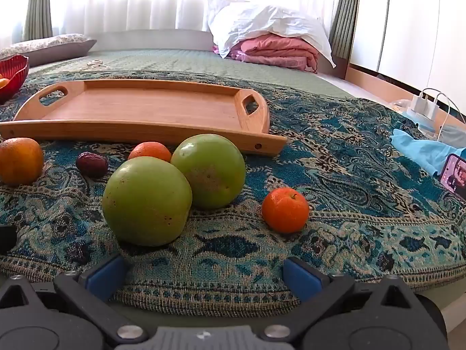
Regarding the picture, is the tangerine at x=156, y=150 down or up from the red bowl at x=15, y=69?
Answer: Down
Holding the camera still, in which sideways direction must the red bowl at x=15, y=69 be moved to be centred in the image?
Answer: Right
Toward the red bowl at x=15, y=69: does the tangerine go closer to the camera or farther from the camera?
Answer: Farther
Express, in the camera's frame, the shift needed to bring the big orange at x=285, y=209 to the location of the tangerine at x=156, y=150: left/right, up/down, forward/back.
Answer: Left: 0.095 meters, up: 0.046 meters, forward: 0.028 meters
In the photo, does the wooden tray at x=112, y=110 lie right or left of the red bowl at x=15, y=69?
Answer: Right
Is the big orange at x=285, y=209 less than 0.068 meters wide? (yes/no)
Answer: Yes
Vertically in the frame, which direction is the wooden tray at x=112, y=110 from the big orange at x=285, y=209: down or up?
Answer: Up
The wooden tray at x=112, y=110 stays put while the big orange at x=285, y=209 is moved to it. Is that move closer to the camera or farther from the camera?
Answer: Farther
